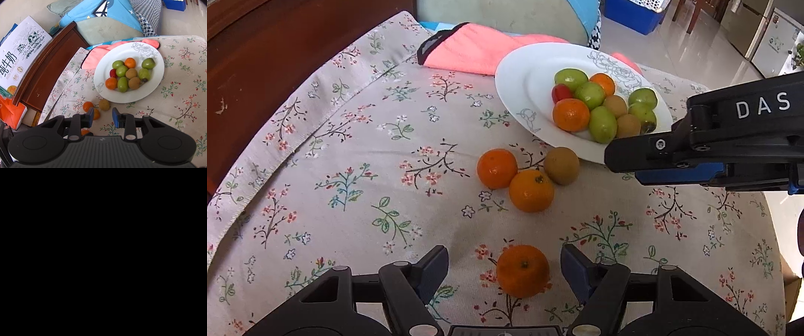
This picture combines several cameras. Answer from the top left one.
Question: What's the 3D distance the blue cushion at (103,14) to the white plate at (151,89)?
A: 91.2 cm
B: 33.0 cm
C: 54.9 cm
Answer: B

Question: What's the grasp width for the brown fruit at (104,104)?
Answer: 2.7 cm

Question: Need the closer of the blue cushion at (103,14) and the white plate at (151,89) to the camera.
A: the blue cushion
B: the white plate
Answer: B

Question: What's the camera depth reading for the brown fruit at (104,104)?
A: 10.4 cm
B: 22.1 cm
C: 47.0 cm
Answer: B

